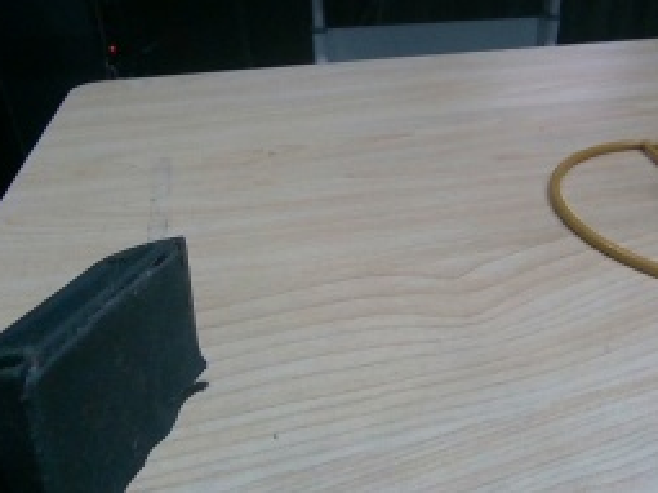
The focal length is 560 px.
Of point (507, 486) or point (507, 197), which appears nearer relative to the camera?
point (507, 486)

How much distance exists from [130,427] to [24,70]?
50.62 inches

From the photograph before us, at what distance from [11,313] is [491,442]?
0.189 m

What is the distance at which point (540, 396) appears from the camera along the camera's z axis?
0.171 metres

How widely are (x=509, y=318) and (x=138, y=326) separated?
15.7cm

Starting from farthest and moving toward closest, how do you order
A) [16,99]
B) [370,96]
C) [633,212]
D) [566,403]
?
[16,99] → [370,96] → [633,212] → [566,403]

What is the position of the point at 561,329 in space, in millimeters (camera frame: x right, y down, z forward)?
(85, 30, 196)

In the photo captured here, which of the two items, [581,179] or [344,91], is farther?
[344,91]

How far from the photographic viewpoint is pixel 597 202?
0.273 m

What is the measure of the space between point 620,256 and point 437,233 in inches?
3.23

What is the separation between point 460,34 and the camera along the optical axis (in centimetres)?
175.1

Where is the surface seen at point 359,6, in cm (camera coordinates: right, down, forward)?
(10.5, -77.7, 181.3)

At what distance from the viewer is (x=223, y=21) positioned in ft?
5.370

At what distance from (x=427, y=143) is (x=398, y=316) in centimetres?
17.6

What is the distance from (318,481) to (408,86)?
14.65 inches

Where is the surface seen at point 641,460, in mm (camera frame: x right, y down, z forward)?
(88, 61, 147)

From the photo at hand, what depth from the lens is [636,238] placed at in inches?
9.47

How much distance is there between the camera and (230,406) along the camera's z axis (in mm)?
182

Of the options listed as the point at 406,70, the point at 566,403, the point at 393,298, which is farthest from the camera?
the point at 406,70

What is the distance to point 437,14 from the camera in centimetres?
187.3

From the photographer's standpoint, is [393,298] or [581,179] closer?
[393,298]

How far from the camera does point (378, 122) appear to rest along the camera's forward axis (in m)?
0.391

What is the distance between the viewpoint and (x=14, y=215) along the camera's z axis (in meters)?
0.308
